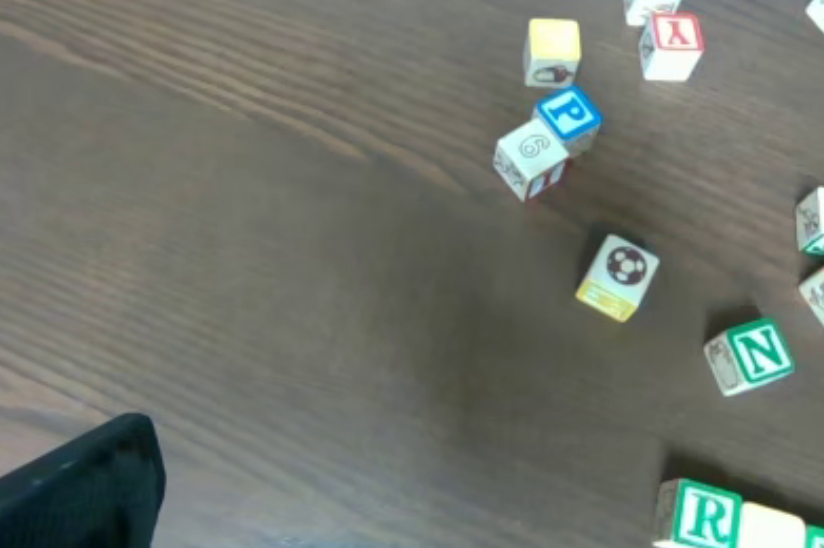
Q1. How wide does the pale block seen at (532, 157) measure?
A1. 37 mm

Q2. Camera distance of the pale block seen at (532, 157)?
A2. 381 mm

